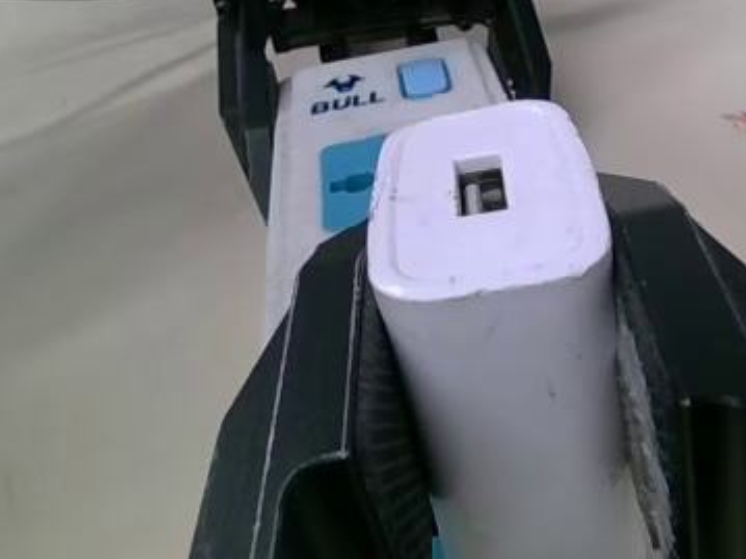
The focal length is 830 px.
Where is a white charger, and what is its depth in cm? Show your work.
Pixel: (503, 318)
Endpoints: (405, 383), (618, 334)
Size in the image = √((618 − 405)² + (383 − 334)²) = 219 px
Physical size ≈ 2.0 cm
Distance = focal length × physical size ÷ size in the image = 830 × 2.0 ÷ 219 = 7.6 cm
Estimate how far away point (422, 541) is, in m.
0.07
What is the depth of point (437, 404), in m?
0.08
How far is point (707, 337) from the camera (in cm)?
6.4
